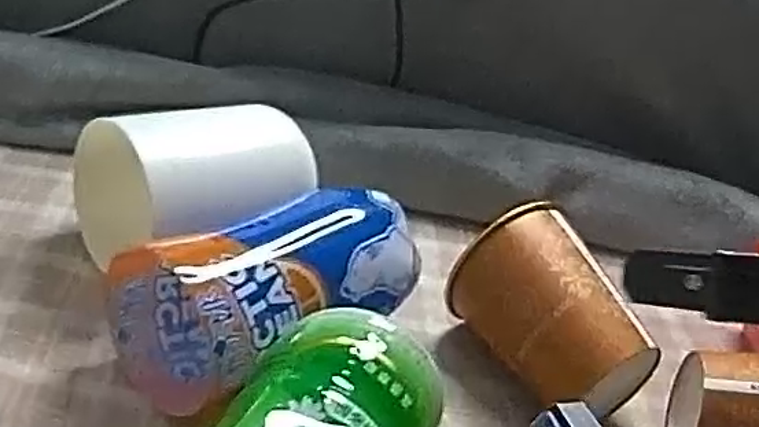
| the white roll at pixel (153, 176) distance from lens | 338 millimeters |
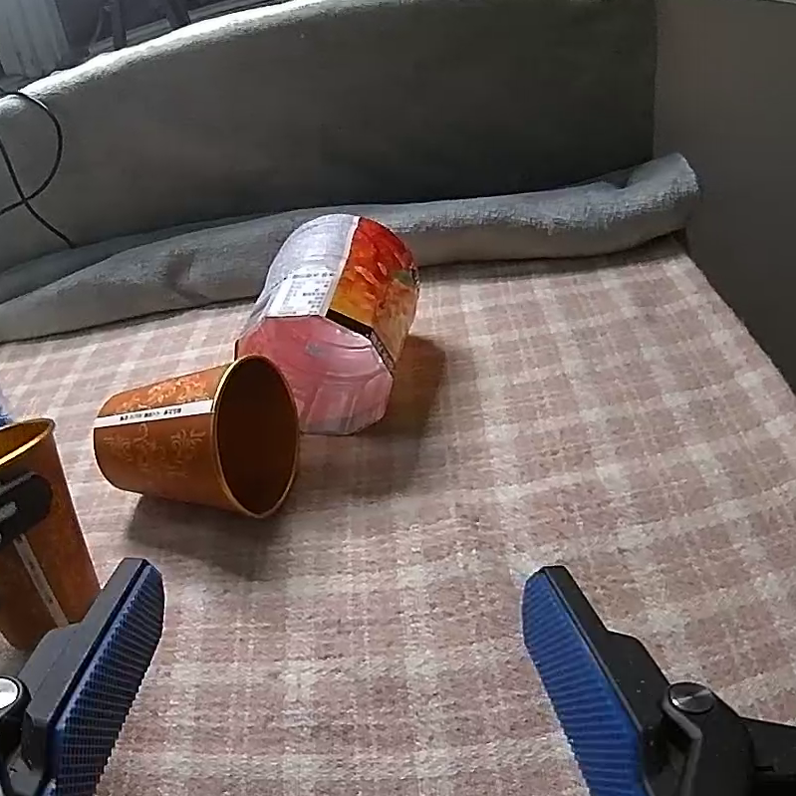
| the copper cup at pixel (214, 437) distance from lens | 244 millimeters |
